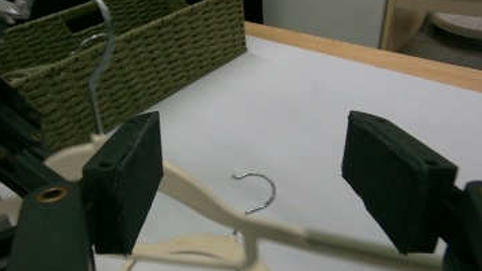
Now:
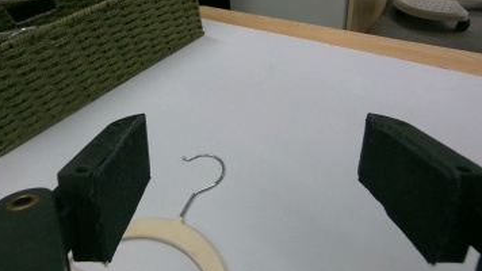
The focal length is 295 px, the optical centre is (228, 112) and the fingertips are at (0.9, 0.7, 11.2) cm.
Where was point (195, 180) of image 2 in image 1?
[247, 199]
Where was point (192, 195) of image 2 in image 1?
[244, 214]
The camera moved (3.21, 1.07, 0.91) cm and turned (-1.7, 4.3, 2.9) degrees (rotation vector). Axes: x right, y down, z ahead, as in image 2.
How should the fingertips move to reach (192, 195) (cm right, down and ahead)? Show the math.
In image 1: (244, 214)
Lens distortion: small
Without the rotation = (244, 214) rotated by (1.7, -4.3, -2.9) degrees = (227, 204)
Parallax in x = 227 − 192 = 35 px
Pixels from centre = 227 − 228 = -1 px
Depth = (focal length × move right − pixels from centre × move ahead) ÷ parallax = (295 × 3.21 − (-1) × 0.91) ÷ 35 = (946.95 − (-0.91)) ÷ 35 = 947.86 ÷ 35 = 27.1 cm
Right of the camera = (x − centre x) × depth ÷ focal length = (192 − 228) × 27.1 ÷ 295 = -3.3 cm
Down from the camera = (y − centre y) × depth ÷ focal length = (195 − 112) × 27.1 ÷ 295 = 7.6 cm
Offset = (right, down, depth) − fingertips = (-3.3, 7.6, 27.1) − (0.9, 0.7, 11.2) = (-4.2, 6.9, 15.9) cm
Between the fingers? no
